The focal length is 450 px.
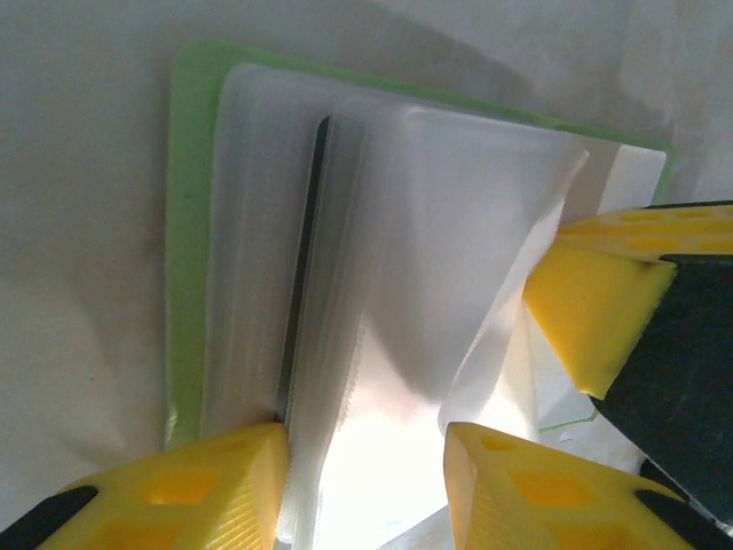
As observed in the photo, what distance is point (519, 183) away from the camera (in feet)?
0.304

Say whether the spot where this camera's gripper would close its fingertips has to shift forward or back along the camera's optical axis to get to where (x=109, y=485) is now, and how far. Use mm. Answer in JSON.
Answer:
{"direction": "back", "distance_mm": 29}

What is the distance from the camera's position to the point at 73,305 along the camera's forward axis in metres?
0.071

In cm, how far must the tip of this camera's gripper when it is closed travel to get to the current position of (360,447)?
0.3

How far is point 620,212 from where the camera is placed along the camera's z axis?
0.451 ft

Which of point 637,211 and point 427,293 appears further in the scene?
point 637,211

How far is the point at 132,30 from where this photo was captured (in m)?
0.063

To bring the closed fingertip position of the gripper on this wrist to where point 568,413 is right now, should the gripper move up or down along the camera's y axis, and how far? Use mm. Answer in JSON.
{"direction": "down", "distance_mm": 20}

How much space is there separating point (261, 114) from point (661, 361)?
88 mm

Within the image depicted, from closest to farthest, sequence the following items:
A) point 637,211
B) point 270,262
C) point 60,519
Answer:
1. point 60,519
2. point 270,262
3. point 637,211

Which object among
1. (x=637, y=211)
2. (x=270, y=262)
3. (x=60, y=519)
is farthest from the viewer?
(x=637, y=211)

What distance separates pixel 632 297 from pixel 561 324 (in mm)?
19

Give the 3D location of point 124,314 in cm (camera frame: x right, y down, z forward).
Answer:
(-4.0, 0.6, 7.6)

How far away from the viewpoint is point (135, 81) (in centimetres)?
6.5

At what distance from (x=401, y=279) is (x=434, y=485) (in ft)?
0.224

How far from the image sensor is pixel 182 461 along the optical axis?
0.236ft

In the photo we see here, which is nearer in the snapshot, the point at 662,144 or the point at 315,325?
the point at 315,325

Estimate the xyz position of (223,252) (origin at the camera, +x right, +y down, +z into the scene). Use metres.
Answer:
(-0.024, -0.005, 0.080)

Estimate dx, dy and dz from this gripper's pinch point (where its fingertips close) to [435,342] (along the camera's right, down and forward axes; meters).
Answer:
(0.016, -0.021, 0.002)

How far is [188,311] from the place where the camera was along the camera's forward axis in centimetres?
8.2

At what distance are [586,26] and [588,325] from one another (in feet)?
0.239

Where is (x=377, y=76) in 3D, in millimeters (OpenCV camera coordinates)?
(3, -38, 84)

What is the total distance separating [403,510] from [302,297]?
71mm

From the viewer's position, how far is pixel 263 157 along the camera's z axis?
7.5 centimetres

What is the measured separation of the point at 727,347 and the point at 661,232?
0.122ft

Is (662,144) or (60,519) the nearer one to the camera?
(60,519)

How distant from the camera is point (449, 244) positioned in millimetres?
87
